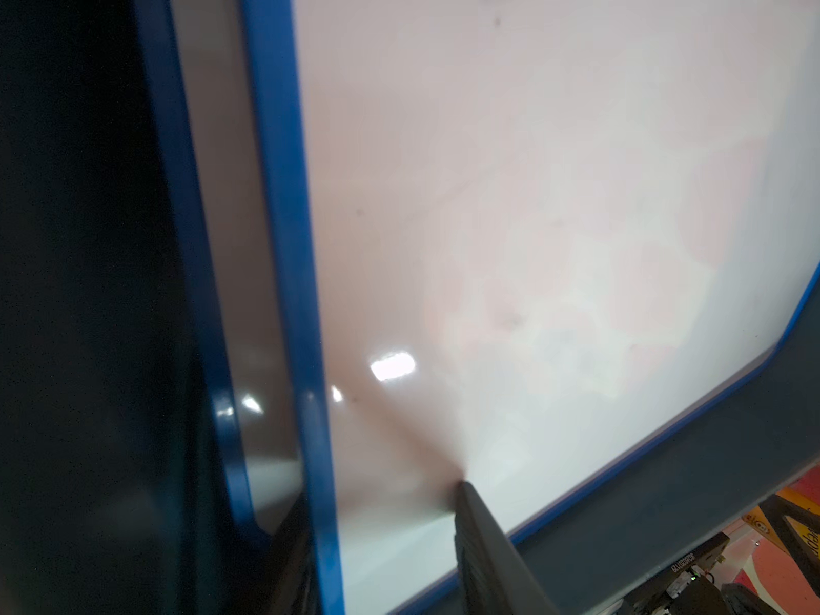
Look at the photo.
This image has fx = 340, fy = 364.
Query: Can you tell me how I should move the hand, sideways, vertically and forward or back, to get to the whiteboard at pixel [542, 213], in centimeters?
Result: Right: 2.7 centimeters; up: 7.4 centimeters; back: 0.2 centimeters
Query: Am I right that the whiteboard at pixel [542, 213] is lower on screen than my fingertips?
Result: No
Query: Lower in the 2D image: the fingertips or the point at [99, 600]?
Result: The point at [99, 600]
